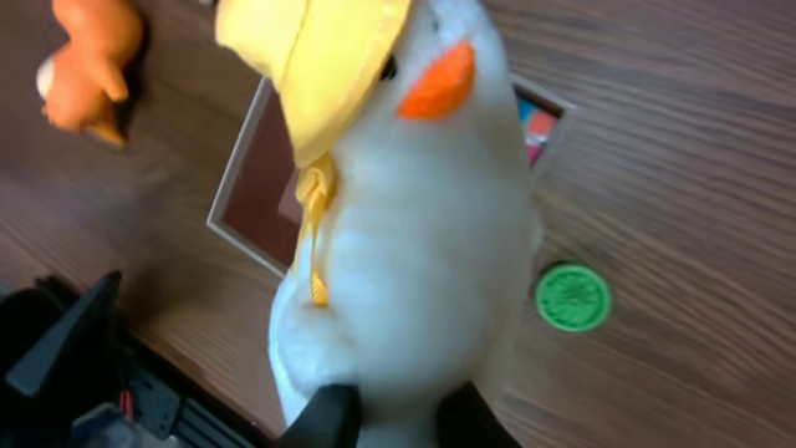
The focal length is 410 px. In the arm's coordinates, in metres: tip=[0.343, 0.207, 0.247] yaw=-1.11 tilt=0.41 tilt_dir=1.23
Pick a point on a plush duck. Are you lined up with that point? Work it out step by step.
Plush duck: pixel (396, 311)
Spot straight below the gripper: (393, 370)
Gap right in the image ≈ 0.004 m
Gap up in the image ≈ 0.019 m
Image right, in the arm's axes = (cos(yaw), sin(yaw)) = (cos(-1.11), sin(-1.11)) = (0.445, -0.896)
Image up, in the arm's axes = (-sin(yaw), cos(yaw)) = (0.896, 0.445)
Move = gap right × image right + gap up × image up = 0.004 × (0.445, -0.896) + 0.019 × (0.896, 0.445) = (0.019, 0.005) m
New position = tip + move = (0.343, 0.207) + (0.019, 0.005) = (0.362, 0.212) m
Distance to move = √(0.019² + 0.005²) = 0.01965 m
Lined up (within 0.02 m)? 0.01965 < 0.02, so yes
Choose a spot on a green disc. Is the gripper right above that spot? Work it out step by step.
Green disc: pixel (573, 293)
Spot straight below the gripper: (393, 370)
Gap right in the image ≈ 0.069 m
Gap up in the image ≈ -0.045 m, after correcting for the viewing angle (in raw pixels, the point is above the landing spot)
Image right, in the arm's axes = (cos(yaw), sin(yaw)) = (cos(-1.11), sin(-1.11)) = (0.445, -0.896)
Image up, in the arm's axes = (-sin(yaw), cos(yaw)) = (0.896, 0.445)
Move = gap right × image right + gap up × image up = 0.069 × (0.445, -0.896) + (-0.045) × (0.896, 0.445) = (-0.010, -0.082) m
New position = tip + move = (0.343, 0.207) + (-0.010, -0.082) = (0.333, 0.125) m
Distance to move = √((-0.010)² + (-0.082)²) = 0.083 m
Lined up (within 0.02 m)? 0.083 ≥ 0.02, so no
